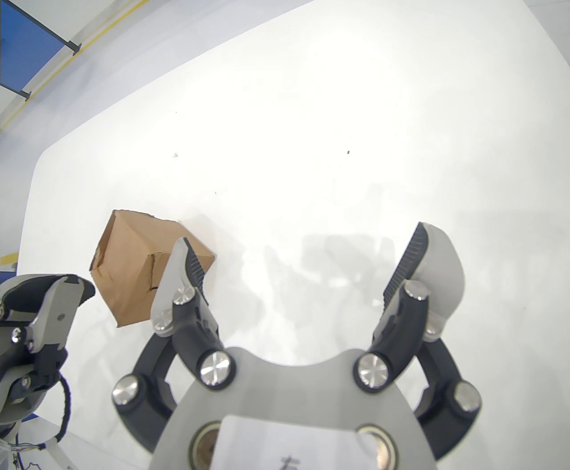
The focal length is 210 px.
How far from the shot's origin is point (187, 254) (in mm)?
99

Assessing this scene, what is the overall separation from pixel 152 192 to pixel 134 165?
0.266 feet

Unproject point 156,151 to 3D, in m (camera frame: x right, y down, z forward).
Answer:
(-0.223, -0.124, 0.331)

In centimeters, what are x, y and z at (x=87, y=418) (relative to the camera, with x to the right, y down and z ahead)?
(-31.5, 28.7, 27.3)

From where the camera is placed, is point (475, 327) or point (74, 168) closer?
point (475, 327)

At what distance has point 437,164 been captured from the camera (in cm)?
19.9

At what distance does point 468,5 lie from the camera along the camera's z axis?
21.4 cm

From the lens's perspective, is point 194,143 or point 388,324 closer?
point 388,324

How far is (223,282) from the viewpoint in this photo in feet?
0.81

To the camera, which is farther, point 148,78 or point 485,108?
point 148,78

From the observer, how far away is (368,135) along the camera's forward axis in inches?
8.83

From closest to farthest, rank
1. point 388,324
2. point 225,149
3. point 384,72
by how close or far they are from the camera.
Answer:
point 388,324 → point 384,72 → point 225,149

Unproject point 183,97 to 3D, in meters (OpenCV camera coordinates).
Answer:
(-0.184, -0.213, 0.334)

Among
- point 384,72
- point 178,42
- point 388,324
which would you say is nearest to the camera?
point 388,324

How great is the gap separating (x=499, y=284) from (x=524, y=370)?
0.07 metres

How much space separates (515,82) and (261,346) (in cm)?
35.8

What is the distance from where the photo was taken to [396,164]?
210 mm

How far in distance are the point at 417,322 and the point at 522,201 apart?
0.629ft

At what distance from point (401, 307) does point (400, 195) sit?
158 mm

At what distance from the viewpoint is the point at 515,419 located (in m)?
0.14

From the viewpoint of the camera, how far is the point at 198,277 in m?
0.10

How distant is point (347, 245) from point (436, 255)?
135 mm

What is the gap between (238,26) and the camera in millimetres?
1397
